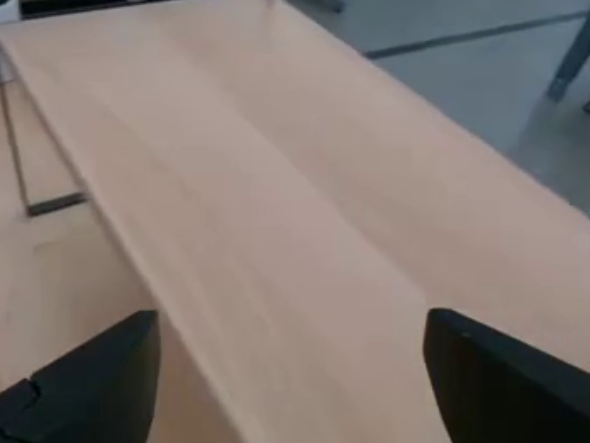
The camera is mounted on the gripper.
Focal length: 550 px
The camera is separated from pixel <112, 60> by 29 cm.
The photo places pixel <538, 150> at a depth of 232 cm.
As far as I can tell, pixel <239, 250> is 20 cm from the camera.
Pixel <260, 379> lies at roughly 17 cm from the camera.
